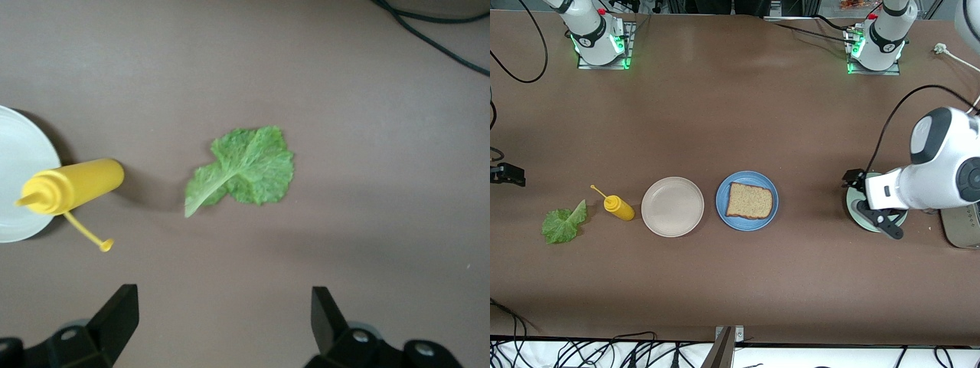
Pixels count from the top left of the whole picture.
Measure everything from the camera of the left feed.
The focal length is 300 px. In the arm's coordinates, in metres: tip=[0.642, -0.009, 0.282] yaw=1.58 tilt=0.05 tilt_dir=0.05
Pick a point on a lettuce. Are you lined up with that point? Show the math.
Lettuce: pixel (243, 169)
Spot straight below the gripper: (237, 193)
Offset right in the picture ≈ 0.010 m
Offset up in the picture ≈ 0.038 m
Picture right, in the arm's axes = (cos(yaw), sin(yaw)) = (cos(1.58), sin(1.58)) = (-0.009, 1.000)
Picture up, in the arm's axes = (-sin(yaw), cos(yaw)) = (-1.000, -0.009)
Move = offset right * picture right + offset up * picture up = 0.010 * (-0.009, 1.000) + 0.038 * (-1.000, -0.009) = (-0.038, 0.010) m
New position = tip + move = (0.642, -0.009) + (-0.038, 0.010) = (0.604, 0.001) m
Length of the move = sqrt((-0.038)^2 + 0.010^2) = 0.039 m
Lined up (within 0.02 m)? 0.039 >= 0.02, so no
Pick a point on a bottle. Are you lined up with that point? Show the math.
Bottle: pixel (73, 184)
Spot straight below the gripper: (237, 193)
Offset right in the picture ≈ -0.167 m
Offset up in the picture ≈ 0.039 m
Picture right, in the arm's axes = (cos(yaw), sin(yaw)) = (cos(1.58), sin(1.58)) = (-0.009, 1.000)
Picture up, in the arm's axes = (-sin(yaw), cos(yaw)) = (-1.000, -0.009)
Move = offset right * picture right + offset up * picture up = -0.167 * (-0.009, 1.000) + 0.039 * (-1.000, -0.009) = (-0.037, -0.167) m
New position = tip + move = (0.642, -0.009) + (-0.037, -0.167) = (0.605, -0.176) m
Length of the move = sqrt((-0.037)^2 + (-0.167)^2) = 0.171 m
Lined up (within 0.02 m)? 0.171 >= 0.02, so no
